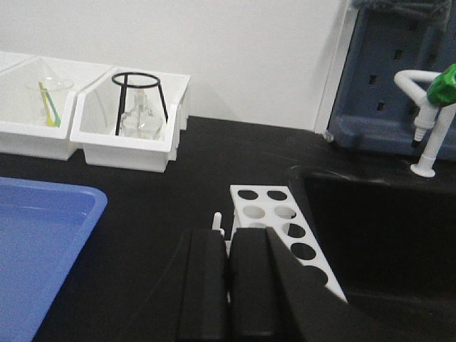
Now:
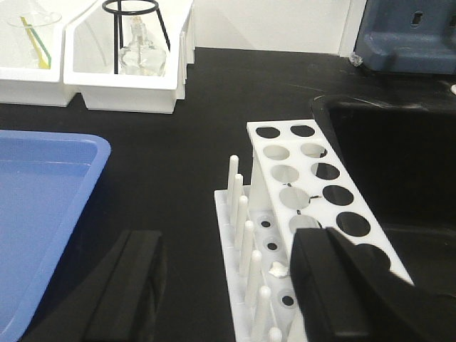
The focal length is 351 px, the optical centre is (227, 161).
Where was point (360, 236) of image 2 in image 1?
hidden
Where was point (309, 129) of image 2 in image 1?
[282, 194]
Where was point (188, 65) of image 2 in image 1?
[181, 131]
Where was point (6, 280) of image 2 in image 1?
[1, 315]
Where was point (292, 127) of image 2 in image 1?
[268, 192]
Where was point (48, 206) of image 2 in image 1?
[44, 250]
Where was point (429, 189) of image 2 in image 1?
[394, 258]
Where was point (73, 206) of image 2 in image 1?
[70, 250]
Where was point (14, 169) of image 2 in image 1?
[15, 215]
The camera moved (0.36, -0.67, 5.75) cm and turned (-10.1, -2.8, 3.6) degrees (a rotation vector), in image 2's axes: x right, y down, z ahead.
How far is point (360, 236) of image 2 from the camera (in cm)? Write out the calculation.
In image 1: hidden, so can't triangulate
Estimated depth ≈ 23.8 cm
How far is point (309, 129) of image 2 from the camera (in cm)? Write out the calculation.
In image 1: (282, 194)
Lens distortion: small
Without the rotation = (282, 194) rotated by (10.1, 2.8, -3.6) degrees = (300, 128)
Shift in x = 300 - 309 = -9 px, too small to triangulate
Estimated depth ≈ 34.1 cm
